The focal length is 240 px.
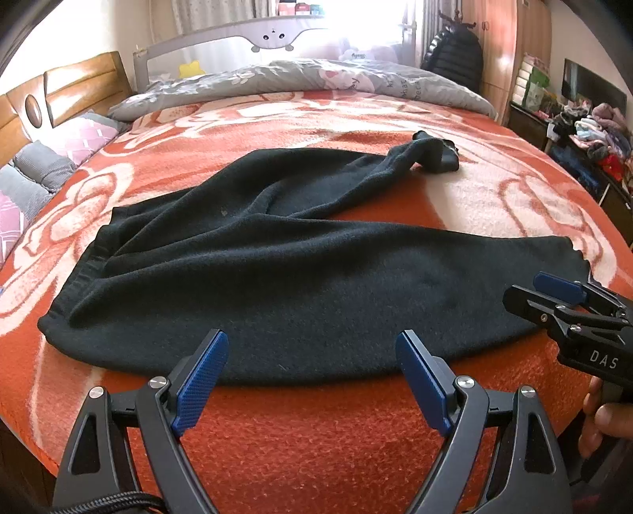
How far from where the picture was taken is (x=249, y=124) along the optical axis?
51.7 cm

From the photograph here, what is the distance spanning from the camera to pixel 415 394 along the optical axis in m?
0.085

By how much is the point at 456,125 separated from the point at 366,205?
0.628 metres

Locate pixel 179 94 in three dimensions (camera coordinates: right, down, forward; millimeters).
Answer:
(-557, -731, 731)

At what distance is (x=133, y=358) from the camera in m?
0.144

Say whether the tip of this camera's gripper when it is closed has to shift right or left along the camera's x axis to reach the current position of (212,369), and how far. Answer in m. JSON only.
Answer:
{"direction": "left", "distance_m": 0.043}

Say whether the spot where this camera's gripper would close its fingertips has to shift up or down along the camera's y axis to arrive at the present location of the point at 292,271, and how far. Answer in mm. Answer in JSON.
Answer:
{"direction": "up", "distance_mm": 30}

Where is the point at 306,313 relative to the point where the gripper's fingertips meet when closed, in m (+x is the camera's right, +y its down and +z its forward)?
(-0.003, -0.001, 0.041)

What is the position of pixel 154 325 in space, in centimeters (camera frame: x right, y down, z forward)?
(-12.5, 4.8, 16.3)

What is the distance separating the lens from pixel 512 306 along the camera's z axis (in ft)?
0.406

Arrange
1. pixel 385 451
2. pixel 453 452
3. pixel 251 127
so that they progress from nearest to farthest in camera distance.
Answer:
pixel 453 452 < pixel 385 451 < pixel 251 127

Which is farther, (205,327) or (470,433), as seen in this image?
(205,327)

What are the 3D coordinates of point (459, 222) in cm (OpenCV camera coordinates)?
(18.2, -5.4, 25.4)

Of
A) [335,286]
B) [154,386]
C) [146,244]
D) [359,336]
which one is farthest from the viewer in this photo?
[146,244]

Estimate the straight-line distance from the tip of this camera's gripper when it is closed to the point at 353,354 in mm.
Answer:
41

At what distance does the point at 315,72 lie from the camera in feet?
2.444

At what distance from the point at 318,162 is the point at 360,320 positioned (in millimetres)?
240

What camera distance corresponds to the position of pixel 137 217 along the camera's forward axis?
0.254 meters

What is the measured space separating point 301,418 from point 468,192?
0.365 meters

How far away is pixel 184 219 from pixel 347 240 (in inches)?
6.95

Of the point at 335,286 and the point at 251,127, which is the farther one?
the point at 251,127

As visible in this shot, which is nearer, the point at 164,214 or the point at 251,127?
the point at 164,214

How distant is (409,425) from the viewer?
118 millimetres

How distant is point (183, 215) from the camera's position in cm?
24.1

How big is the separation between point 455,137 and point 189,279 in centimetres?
66.3

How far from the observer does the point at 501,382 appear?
12.5 centimetres

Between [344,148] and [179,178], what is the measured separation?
11.62 inches
